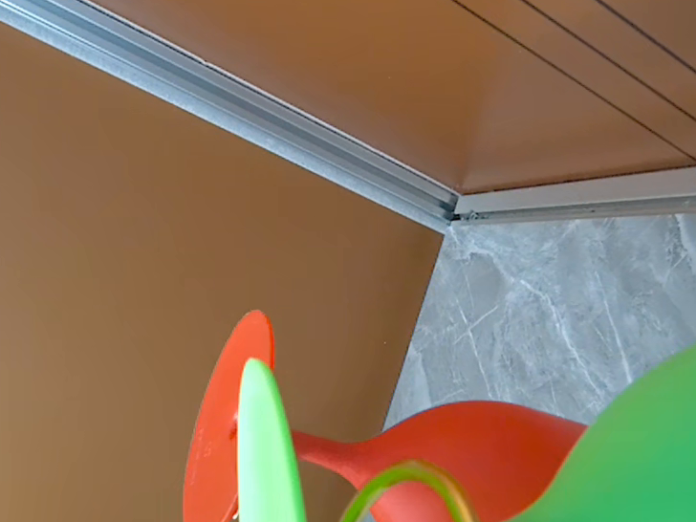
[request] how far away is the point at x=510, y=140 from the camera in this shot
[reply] 59.2 centimetres.
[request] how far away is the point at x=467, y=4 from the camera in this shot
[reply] 41.2 centimetres.
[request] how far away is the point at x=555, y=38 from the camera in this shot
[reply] 41.5 centimetres.
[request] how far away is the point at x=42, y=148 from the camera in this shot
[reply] 63.7 centimetres.
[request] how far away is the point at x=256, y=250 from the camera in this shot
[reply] 72.9 centimetres.
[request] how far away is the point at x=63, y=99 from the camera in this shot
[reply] 64.4 centimetres.
